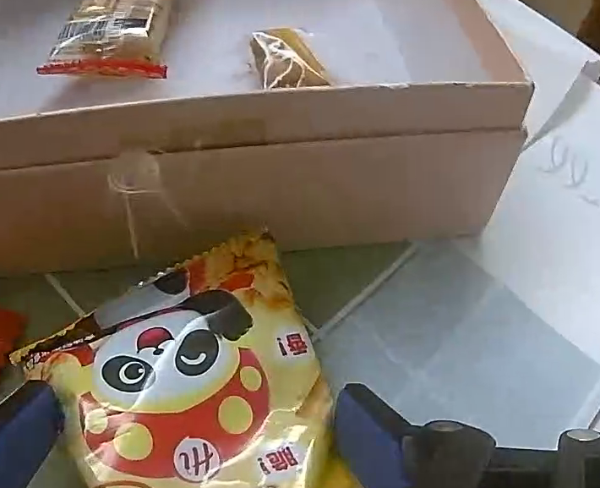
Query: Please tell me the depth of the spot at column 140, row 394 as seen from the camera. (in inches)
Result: 5.7 inches
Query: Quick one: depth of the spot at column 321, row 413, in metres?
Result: 0.150 metres
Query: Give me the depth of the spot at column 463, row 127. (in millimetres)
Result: 176 millimetres
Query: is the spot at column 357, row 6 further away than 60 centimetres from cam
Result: no
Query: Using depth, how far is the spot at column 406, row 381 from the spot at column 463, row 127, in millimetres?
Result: 77 millimetres
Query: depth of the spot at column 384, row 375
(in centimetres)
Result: 18.8 centimetres
